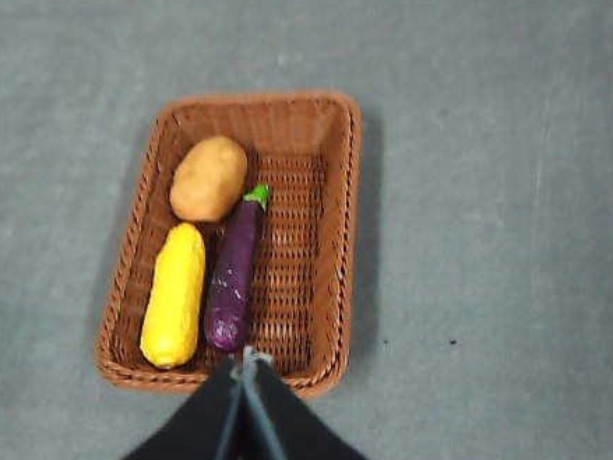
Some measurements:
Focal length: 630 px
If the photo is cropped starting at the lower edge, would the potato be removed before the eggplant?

no

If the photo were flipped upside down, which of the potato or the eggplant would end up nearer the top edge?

the eggplant

